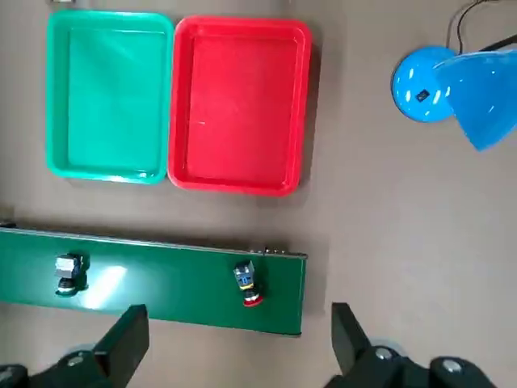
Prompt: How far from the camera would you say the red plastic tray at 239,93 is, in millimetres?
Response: About 625 millimeters

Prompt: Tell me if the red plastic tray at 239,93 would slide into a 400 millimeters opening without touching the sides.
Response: Yes

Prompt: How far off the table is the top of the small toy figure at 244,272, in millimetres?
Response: About 99 millimeters

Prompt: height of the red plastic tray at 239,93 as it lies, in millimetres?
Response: About 32 millimeters

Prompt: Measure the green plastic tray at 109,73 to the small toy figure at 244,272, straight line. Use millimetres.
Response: About 490 millimeters

